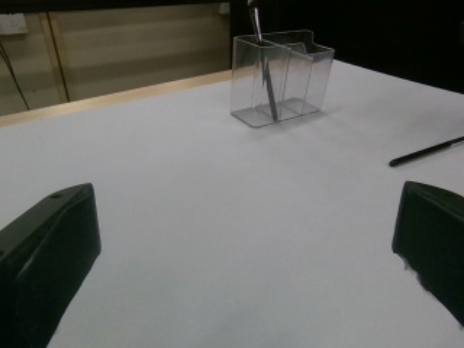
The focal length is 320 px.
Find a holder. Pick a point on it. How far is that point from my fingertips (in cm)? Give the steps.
Where the fingertips would meet: pixel (241, 195), depth ≈ 11.4 cm
Holder: pixel (287, 61), depth ≈ 37.2 cm
Ahead = object depth - fingertip depth = 37.2 - 11.4 = 25.8 cm
Right of the fingertips ≈ 7.7 cm
Down from the fingertips ≈ -14.1 cm
Total distance = √(ahead² + right² + down²) = √(25.8² + 7.7² + (-14.1)²) = 30.4 cm
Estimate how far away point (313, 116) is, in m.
0.439
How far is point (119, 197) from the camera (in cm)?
28.1
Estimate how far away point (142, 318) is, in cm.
18.8
